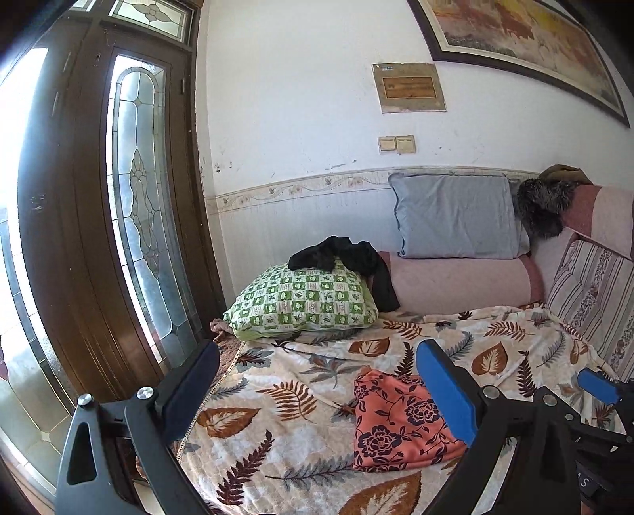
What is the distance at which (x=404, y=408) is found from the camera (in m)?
0.437

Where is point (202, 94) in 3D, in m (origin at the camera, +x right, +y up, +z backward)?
(-0.685, 1.074, -1.051)

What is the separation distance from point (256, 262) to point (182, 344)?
617 millimetres

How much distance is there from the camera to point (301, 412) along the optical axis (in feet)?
1.689

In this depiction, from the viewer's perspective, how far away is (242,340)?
0.811 meters

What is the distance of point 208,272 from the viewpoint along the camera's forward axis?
1.280 m

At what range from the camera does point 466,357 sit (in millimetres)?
599

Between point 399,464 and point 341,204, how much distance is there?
104.7cm

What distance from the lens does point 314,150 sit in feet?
3.532

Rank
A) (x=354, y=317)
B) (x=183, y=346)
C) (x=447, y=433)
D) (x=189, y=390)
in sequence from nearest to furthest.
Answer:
1. (x=189, y=390)
2. (x=447, y=433)
3. (x=354, y=317)
4. (x=183, y=346)

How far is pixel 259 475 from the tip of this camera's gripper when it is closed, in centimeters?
43.4

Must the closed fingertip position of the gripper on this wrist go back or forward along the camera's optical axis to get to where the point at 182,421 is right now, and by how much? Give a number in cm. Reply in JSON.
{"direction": "back", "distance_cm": 6.2}

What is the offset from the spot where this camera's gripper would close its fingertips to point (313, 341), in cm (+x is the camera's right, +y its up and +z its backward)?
(-0.8, -19.9, -66.8)

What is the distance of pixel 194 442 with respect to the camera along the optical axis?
1.338 feet

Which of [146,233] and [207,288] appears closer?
[146,233]

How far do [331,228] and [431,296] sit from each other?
1.884 ft

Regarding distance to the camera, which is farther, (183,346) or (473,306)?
(183,346)

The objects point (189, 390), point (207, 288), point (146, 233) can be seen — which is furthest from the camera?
point (207, 288)

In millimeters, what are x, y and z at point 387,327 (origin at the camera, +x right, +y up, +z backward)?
(258, -199, -841)

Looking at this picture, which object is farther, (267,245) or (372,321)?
(267,245)

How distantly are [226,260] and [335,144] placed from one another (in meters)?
0.905

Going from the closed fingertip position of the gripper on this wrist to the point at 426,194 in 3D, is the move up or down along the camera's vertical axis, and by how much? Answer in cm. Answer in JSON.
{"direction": "up", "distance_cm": 36.1}

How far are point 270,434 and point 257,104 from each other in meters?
1.419

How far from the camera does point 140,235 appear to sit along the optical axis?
0.835 metres

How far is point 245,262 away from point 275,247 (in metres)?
0.226

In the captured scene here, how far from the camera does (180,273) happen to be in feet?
3.536

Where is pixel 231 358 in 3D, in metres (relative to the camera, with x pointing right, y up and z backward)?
(-0.283, -0.288, -0.743)
